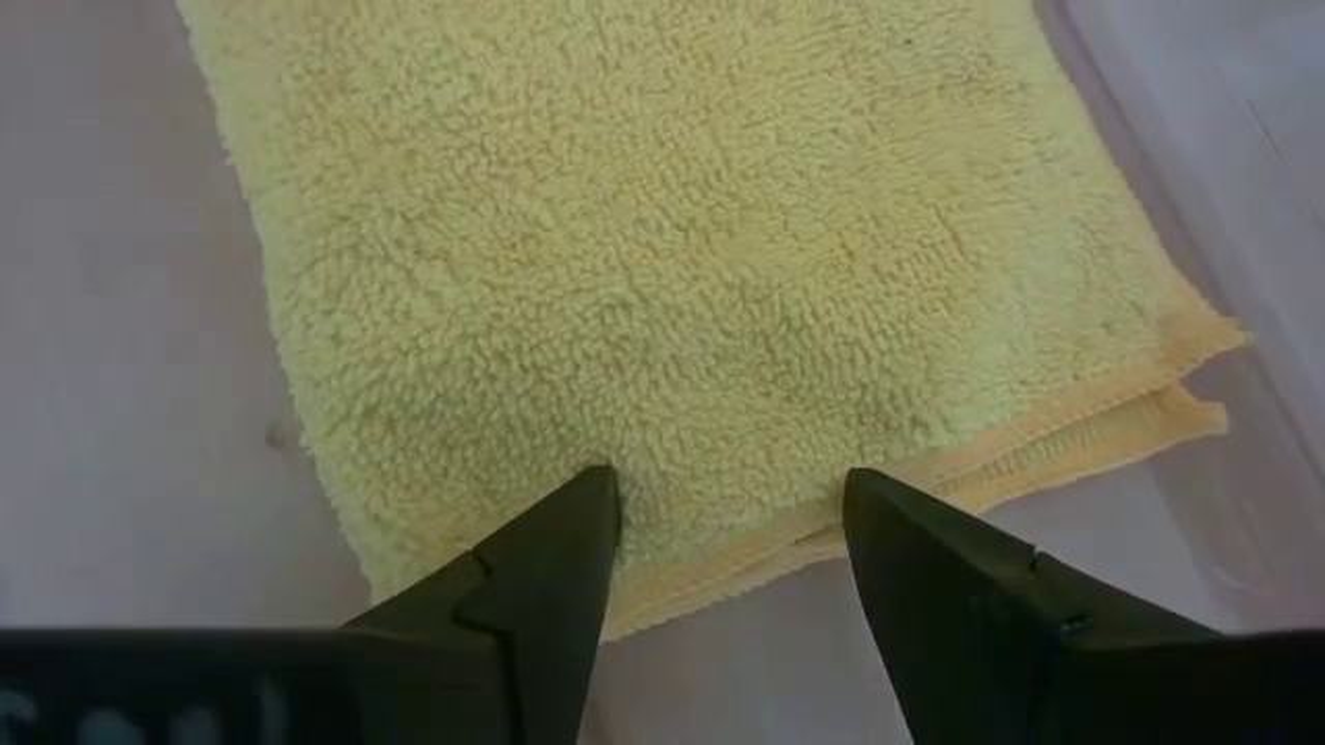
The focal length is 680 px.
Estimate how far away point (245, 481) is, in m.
0.096
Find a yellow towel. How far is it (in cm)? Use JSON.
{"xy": [725, 247], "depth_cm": 11.1}
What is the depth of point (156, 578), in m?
0.093
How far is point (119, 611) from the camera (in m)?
0.091
